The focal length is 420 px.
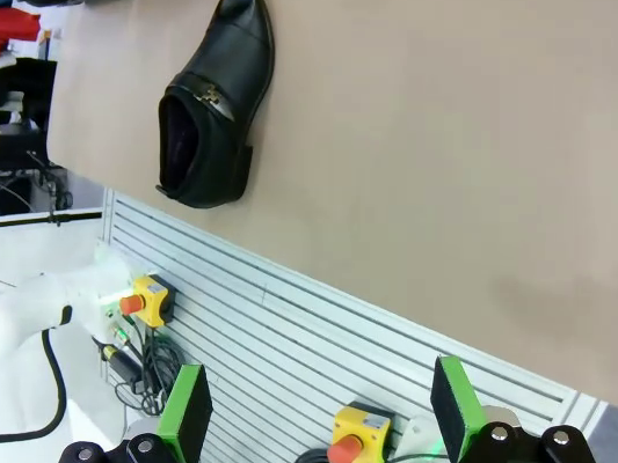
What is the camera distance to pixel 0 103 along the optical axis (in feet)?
4.585

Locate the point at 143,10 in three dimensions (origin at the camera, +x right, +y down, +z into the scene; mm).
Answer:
(-269, -362, 586)

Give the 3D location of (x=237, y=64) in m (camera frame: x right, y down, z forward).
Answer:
(-0.078, -0.183, 0.432)

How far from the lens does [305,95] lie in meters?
0.437

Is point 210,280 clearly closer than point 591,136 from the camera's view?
No

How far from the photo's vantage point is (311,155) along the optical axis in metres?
0.440

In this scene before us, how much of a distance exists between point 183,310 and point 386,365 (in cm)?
43.2

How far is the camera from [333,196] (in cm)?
43.0

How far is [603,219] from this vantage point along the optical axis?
28.8cm

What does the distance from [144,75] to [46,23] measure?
3.011 m

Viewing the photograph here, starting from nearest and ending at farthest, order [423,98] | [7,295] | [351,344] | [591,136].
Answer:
[591,136], [423,98], [351,344], [7,295]

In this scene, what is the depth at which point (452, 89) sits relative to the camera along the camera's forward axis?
350 millimetres

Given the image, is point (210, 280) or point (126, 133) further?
point (210, 280)

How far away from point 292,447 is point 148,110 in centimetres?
61.4

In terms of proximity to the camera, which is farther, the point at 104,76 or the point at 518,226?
the point at 104,76

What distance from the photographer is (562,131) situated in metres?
0.301

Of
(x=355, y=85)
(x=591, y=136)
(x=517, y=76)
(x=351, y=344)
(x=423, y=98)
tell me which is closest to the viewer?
(x=591, y=136)

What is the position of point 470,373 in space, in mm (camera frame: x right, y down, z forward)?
(209, 183, 497)

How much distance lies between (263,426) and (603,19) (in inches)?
30.86

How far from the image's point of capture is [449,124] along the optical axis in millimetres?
356

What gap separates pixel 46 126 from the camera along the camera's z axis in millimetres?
2602

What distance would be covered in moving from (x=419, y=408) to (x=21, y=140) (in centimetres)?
297.5

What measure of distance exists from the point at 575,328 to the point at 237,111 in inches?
15.49
